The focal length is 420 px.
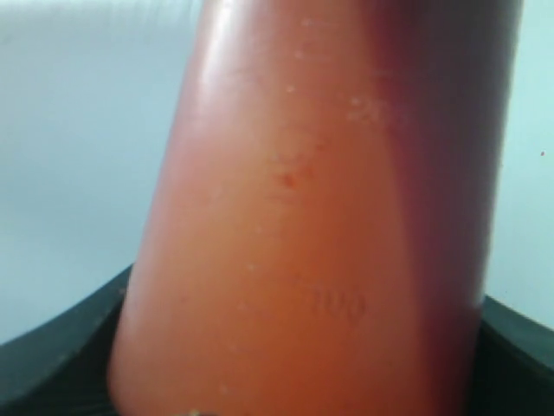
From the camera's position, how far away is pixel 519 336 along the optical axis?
8.3 cm

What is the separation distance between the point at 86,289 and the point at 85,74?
14.9cm

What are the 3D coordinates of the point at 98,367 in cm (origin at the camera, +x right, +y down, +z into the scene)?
(-3.3, 3.4, 8.1)

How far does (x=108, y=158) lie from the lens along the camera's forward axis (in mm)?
299

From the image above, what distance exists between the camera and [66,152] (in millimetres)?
299

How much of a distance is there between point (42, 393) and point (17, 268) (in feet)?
0.87

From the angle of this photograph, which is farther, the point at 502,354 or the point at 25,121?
the point at 25,121

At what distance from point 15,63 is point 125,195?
11.6cm

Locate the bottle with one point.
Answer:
(329,217)

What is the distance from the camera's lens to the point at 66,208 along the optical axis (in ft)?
0.97

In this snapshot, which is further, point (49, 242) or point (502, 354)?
point (49, 242)

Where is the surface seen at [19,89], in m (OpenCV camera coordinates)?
(-0.176, -0.068, 0.296)

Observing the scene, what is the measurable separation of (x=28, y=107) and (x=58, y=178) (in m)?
0.05

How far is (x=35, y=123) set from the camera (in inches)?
11.74

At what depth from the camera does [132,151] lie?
0.975 feet

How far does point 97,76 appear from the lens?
11.76 inches

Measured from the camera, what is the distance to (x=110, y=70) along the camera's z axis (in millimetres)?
298
